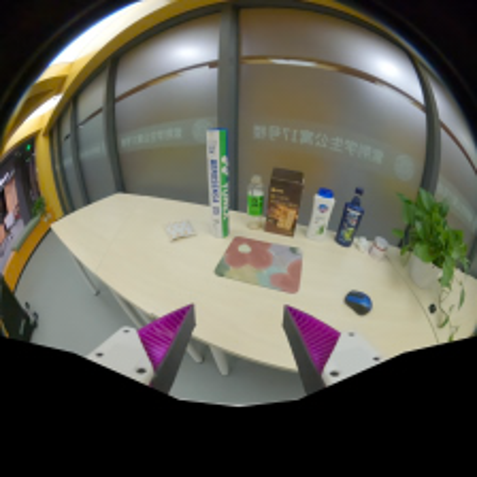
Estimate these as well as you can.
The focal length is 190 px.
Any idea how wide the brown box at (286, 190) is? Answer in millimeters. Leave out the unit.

106

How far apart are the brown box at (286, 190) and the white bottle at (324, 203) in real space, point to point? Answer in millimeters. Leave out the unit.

145

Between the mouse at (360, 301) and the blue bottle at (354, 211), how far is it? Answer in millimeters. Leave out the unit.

320

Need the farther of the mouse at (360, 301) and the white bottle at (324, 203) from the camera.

white bottle

